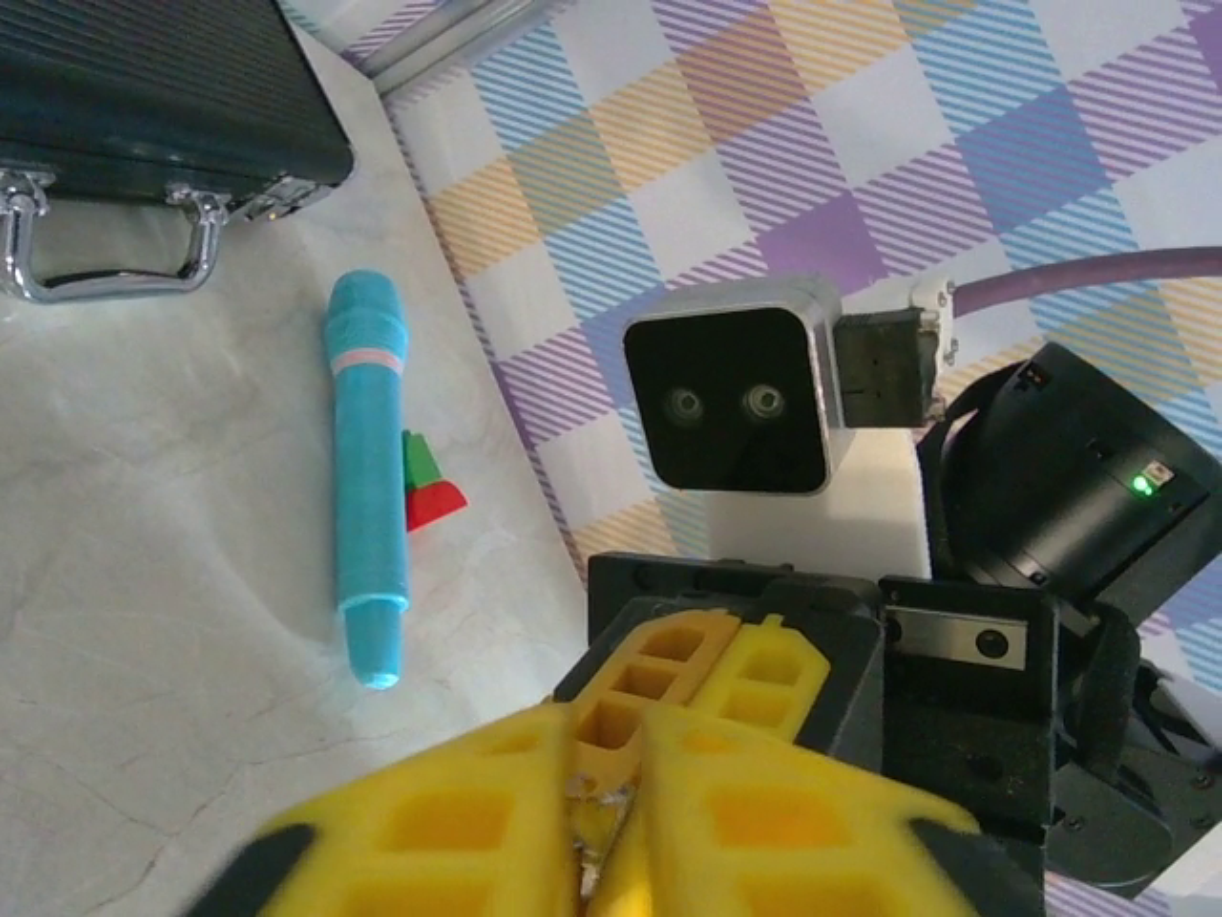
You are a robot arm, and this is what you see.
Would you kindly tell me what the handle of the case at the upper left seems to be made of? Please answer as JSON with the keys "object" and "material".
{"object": "case handle", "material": "shiny metal"}
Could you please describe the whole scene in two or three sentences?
Yellow gripper fingers reach in from the bottom of the view, and to the right is black robotic equipment with a square camera-like device on it. On a pale marbled surface to the left are a dark case, a long light-blue object shaped like a marker or microphone, and a small red and green item. A checkered, multicoloured covering fills much of the background.
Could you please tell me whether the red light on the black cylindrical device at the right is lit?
The lit light is green, not red.
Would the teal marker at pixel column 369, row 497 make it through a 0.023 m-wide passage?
Nope.
